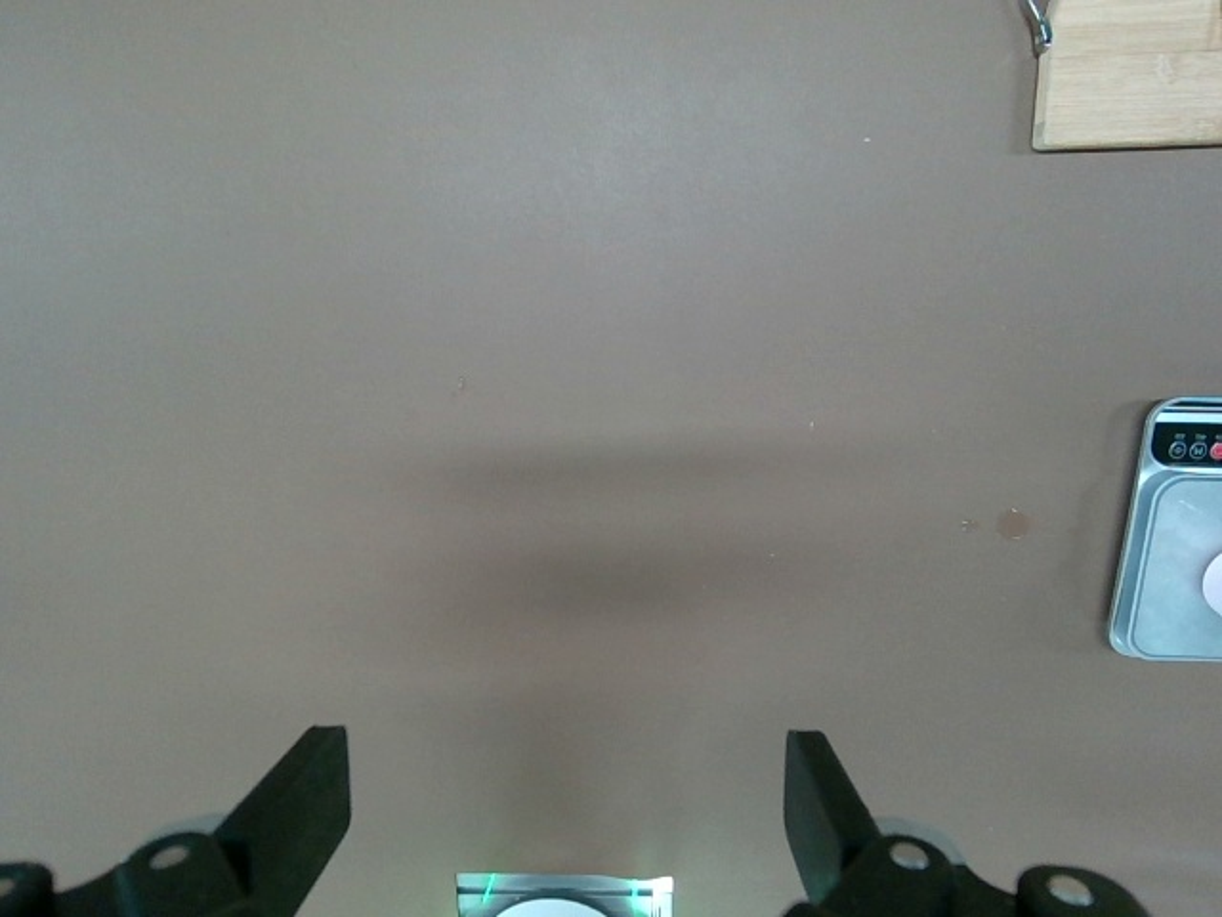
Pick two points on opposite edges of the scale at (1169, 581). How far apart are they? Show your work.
Physical span ≈ 19.7 cm
Edges: (1165, 402), (1165, 660)
Span in the image = 660 - 402 = 258 px
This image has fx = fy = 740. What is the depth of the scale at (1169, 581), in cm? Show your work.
Depth = focal length · physical span / span in the image = 740 · 19.7 / 258 = 56.5 cm
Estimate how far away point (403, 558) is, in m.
0.592
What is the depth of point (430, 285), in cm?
53.9
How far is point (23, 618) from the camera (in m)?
0.615
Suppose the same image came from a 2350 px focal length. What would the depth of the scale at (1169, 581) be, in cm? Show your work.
Depth = focal length · physical span / span in the image = 2350 · 19.7 / 258 = 179.4 cm
